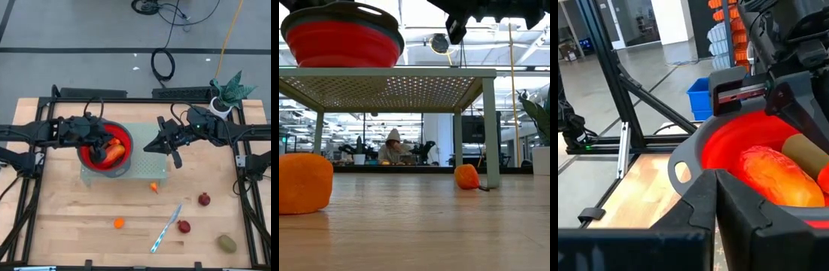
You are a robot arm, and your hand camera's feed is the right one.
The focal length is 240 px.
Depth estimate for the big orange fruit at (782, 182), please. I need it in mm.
218 mm.

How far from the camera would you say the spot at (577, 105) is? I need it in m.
4.056 m.

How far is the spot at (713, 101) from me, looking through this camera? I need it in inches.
9.1 in.

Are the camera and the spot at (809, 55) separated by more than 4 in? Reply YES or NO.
YES.

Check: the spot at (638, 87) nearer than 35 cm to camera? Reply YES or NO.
NO.

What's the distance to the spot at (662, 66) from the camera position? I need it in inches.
187.6 in.

